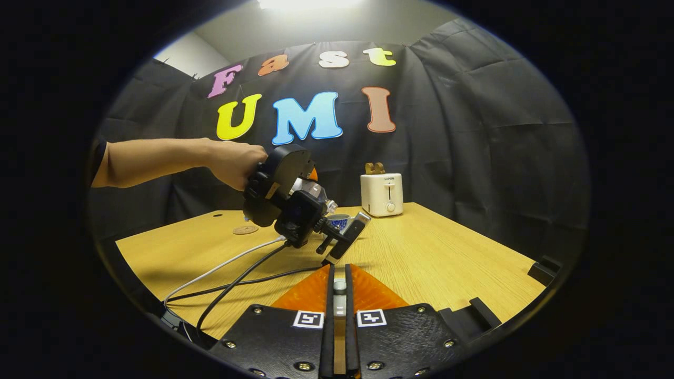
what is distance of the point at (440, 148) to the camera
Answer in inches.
26.6 in
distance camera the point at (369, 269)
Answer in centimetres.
24.5 cm
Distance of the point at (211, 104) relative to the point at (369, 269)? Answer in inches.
50.6 in
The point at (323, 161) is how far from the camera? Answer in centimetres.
76.5 cm
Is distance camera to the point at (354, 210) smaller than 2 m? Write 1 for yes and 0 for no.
1
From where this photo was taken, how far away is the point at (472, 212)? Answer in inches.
21.5 in
